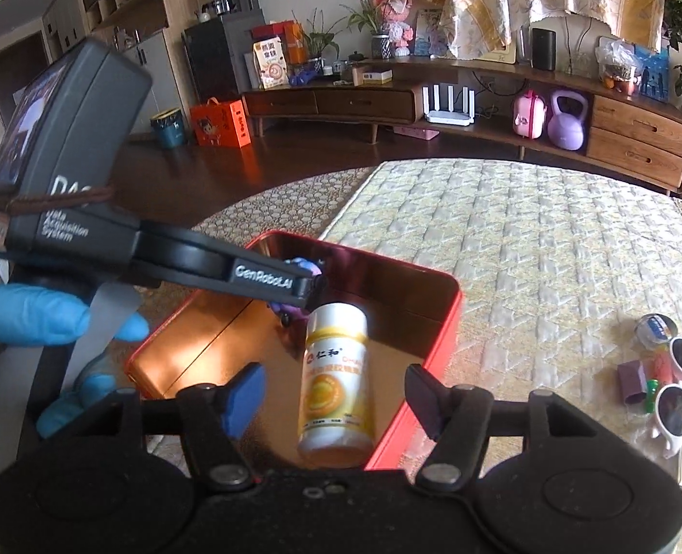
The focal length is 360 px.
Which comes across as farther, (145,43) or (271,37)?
(145,43)

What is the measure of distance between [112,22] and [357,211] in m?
4.010

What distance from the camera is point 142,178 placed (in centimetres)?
213.9

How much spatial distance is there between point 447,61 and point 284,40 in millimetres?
1082

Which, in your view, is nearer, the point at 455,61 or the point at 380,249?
the point at 380,249

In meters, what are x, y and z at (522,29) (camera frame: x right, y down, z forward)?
(0.854, -1.170, 1.237)

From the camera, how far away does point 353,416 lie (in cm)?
18.8

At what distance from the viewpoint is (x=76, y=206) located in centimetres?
8.7

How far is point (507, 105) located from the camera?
5.122ft

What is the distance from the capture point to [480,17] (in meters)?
1.270

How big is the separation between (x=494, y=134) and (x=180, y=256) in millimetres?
1689

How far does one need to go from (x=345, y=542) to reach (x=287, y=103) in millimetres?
2196

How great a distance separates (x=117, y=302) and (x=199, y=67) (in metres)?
2.610

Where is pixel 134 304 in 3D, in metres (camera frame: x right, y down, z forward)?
(-0.100, 0.013, 0.154)

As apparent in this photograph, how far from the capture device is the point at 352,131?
204.2 cm

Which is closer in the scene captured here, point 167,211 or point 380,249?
point 380,249

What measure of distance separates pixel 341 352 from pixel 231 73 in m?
2.332

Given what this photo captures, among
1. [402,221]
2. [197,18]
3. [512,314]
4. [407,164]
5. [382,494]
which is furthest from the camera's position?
[197,18]

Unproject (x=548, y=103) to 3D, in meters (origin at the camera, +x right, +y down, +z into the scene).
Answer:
(0.921, -0.776, 1.272)

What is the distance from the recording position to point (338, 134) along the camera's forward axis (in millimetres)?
2033

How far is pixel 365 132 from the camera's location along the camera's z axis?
1.996 meters

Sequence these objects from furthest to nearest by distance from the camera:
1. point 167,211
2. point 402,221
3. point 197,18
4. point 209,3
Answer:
1. point 197,18
2. point 209,3
3. point 167,211
4. point 402,221

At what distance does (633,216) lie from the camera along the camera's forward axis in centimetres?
37.4
